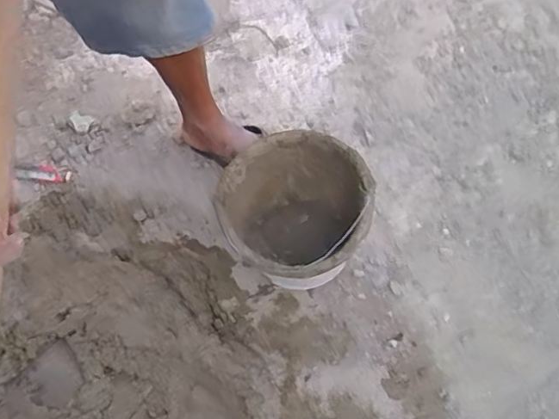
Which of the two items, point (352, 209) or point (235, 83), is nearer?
point (352, 209)

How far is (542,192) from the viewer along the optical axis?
0.931 m

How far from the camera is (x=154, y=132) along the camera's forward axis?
1039 mm

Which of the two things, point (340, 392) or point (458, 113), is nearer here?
point (340, 392)

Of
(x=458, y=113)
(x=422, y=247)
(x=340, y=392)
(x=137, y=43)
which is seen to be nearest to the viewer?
(x=137, y=43)

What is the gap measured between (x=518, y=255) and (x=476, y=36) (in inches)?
21.34

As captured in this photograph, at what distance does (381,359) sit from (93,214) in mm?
542

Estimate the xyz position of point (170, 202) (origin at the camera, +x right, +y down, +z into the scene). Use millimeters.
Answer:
(-193, -12, 945)

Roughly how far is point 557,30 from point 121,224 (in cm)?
99.6

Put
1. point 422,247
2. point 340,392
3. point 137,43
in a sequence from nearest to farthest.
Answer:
point 137,43 → point 340,392 → point 422,247

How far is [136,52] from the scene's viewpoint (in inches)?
28.84

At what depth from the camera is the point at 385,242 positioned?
0.890 m

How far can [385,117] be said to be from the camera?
102.8cm

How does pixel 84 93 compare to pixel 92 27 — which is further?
pixel 84 93

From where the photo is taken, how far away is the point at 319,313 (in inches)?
32.77

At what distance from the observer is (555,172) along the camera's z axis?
3.124 ft

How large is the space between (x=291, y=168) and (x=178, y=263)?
0.240m

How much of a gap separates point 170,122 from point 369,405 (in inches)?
25.07

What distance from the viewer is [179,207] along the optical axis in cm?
93.6

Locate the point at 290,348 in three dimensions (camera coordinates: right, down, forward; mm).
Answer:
(17, 212, 812)

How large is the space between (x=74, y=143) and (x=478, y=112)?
0.781 m

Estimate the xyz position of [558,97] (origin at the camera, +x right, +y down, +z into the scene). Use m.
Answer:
(0.553, -0.222, 1.048)

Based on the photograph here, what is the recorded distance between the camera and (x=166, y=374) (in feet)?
2.480
